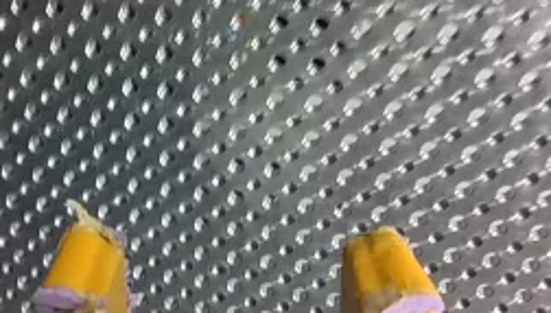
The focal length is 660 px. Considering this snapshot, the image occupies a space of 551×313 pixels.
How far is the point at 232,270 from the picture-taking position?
395 mm

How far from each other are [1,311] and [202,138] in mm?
201

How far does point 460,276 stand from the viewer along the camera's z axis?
14.73 inches

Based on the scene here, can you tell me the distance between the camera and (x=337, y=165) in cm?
35.6

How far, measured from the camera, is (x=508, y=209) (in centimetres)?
35.3

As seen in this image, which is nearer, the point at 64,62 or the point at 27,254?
the point at 64,62

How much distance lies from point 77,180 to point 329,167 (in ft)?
0.49

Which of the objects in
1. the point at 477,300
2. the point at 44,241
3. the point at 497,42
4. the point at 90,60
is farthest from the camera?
the point at 44,241

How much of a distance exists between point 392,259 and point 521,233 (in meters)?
0.26

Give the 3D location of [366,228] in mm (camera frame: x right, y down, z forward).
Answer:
(50, 40, 370)

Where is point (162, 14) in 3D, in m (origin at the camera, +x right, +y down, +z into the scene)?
(-0.058, -0.074, 0.336)

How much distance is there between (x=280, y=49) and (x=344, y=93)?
39 millimetres

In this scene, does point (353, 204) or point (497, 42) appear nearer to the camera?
point (497, 42)

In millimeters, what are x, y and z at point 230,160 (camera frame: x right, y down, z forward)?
(-25, 2, 364)

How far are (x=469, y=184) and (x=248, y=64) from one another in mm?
130

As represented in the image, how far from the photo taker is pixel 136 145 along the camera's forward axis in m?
0.37

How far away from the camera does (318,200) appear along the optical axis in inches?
14.43

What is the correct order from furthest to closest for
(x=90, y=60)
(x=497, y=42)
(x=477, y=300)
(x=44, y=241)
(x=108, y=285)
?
(x=44, y=241)
(x=477, y=300)
(x=90, y=60)
(x=497, y=42)
(x=108, y=285)

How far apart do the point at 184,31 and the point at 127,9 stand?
0.106ft

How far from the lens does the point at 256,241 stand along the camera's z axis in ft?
1.26

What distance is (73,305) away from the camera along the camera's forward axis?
4.36 inches

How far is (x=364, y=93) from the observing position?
337 mm
